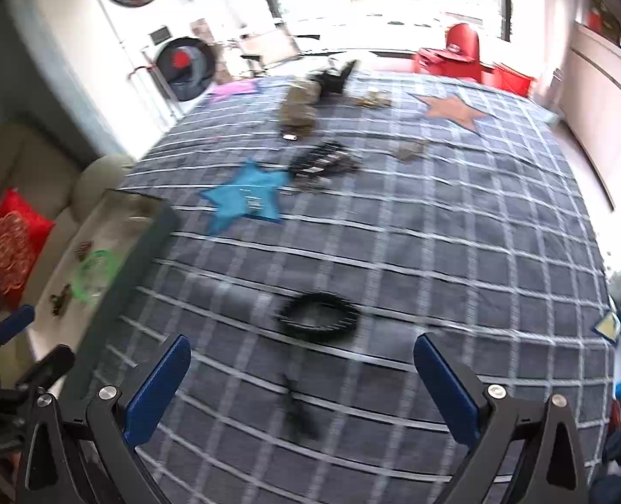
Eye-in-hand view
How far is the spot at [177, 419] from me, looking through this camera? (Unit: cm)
17.2 cm.
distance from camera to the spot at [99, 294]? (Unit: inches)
10.3 in.
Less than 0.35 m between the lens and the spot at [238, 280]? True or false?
True.
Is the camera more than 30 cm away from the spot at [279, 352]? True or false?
False.
